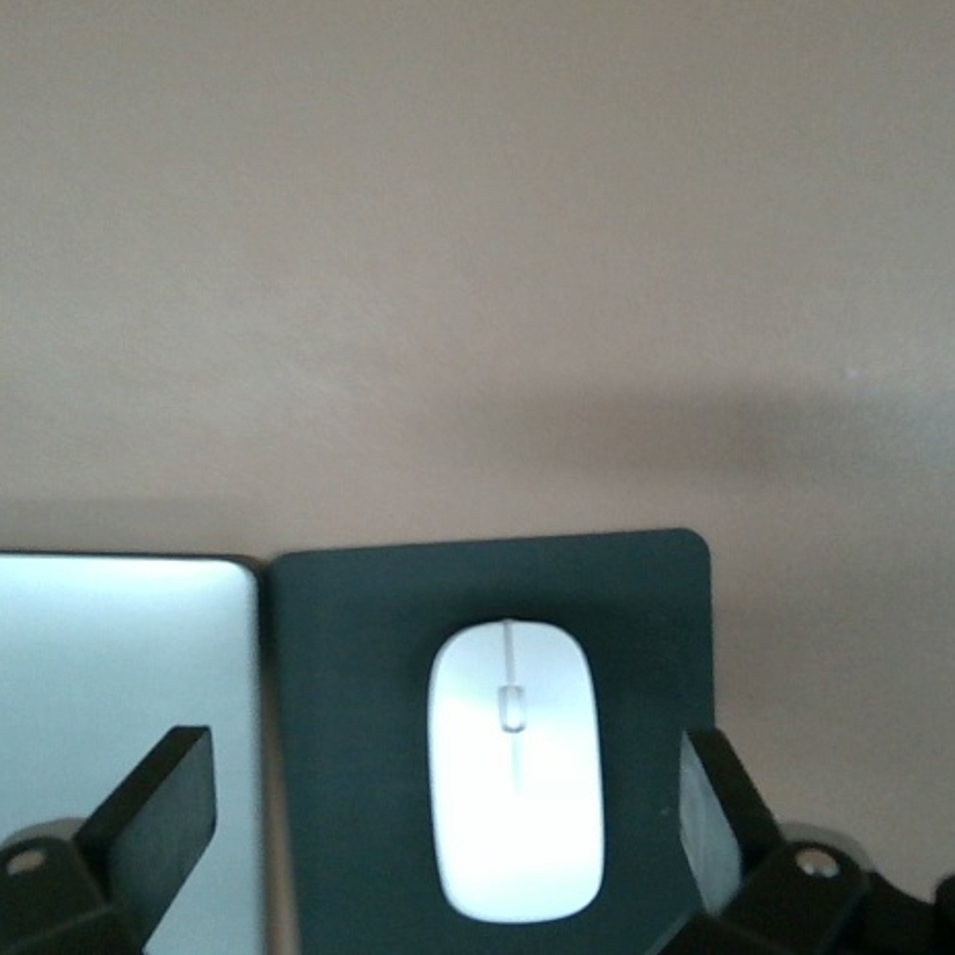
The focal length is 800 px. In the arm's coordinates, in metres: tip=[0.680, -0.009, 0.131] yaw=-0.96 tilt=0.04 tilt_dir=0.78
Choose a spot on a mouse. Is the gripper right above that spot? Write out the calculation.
Mouse: pixel (512, 693)
Spot straight below the gripper: (470, 631)
Error right in the image ~ 0.014 m
Error up in the image ~ -0.022 m
Image right, in the arm's axes = (cos(yaw), sin(yaw)) = (cos(-0.96), sin(-0.96)) = (0.574, -0.819)
Image up, in the arm's axes = (-sin(yaw), cos(yaw)) = (0.819, 0.574)
Move = error right * image right + error up * image up = 0.014 * (0.574, -0.819) + (-0.022) * (0.819, 0.574) = (-0.010, -0.024) m
Goal = tip + move = (0.680, -0.009) + (-0.010, -0.024) = (0.670, -0.033) m
Distance to move = sqrt((-0.010)**2 + (-0.024)**2) = 0.026 m
Lined up (within 0.02 m)? 0.026 >= 0.02, so no
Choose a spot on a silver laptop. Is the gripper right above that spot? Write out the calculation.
Silver laptop: pixel (5, 682)
Spot straight below the gripper: (470, 631)
Error right in the image ~ -0.167 m
Error up in the image ~ -0.016 m
Image right, in the arm's axes = (cos(yaw), sin(yaw)) = (cos(-0.96), sin(-0.96)) = (0.574, -0.819)
Image up, in the arm's axes = (-sin(yaw), cos(yaw)) = (0.819, 0.574)
Move = error right * image right + error up * image up = -0.167 * (0.574, -0.819) + (-0.016) * (0.819, 0.574) = (-0.109, 0.128) m
Goal = tip + move = (0.680, -0.009) + (-0.109, 0.128) = (0.571, 0.119) m
Distance to move = sqrt((-0.109)**2 + 0.128**2) = 0.168 m
Lined up (within 0.02 m)? 0.168 >= 0.02, so no
